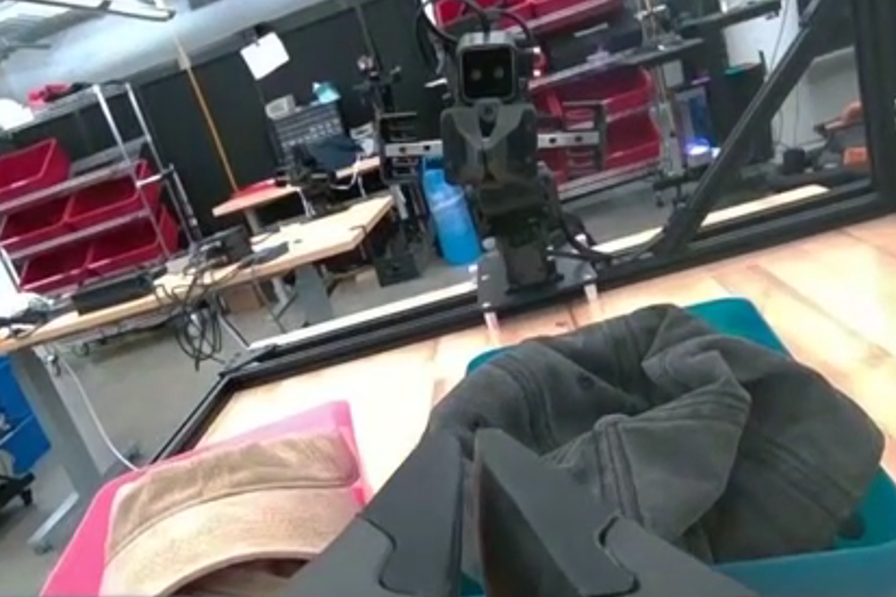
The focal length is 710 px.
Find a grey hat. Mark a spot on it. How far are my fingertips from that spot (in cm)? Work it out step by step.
Where the fingertips would meet: at (470, 466), depth: about 11.0 cm
Grey hat: at (660, 435), depth: about 26.6 cm
Forward = object depth - fingertip depth = 26.6 - 11.0 = 15.6 cm
Right of the fingertips: about 8.7 cm
Down from the fingertips: about 1.6 cm
Total distance = sqrt(forward^2 + right^2 + down^2) = sqrt(15.6^2 + 8.7^2 + 1.6^2) = 17.9 cm
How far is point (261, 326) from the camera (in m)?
3.028
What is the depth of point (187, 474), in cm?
40.5
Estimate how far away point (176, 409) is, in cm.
331.7
